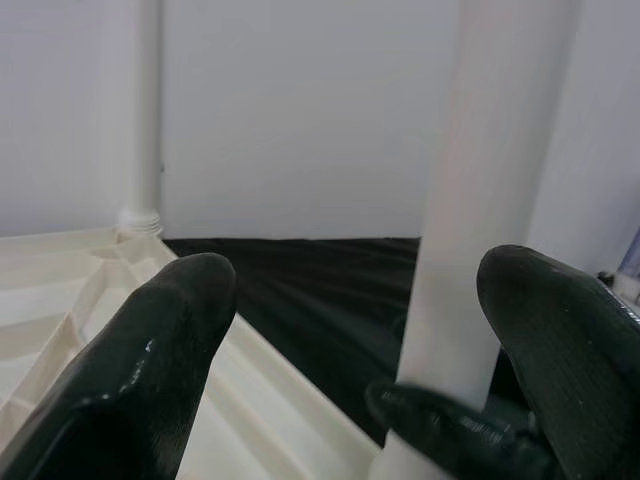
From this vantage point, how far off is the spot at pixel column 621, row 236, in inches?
35.7 inches
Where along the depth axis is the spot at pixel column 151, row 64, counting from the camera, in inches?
18.6 inches
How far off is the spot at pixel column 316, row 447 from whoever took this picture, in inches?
11.4 inches
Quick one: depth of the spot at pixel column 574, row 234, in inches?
33.2 inches
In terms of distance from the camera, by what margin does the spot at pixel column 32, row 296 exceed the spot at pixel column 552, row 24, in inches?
10.1 inches
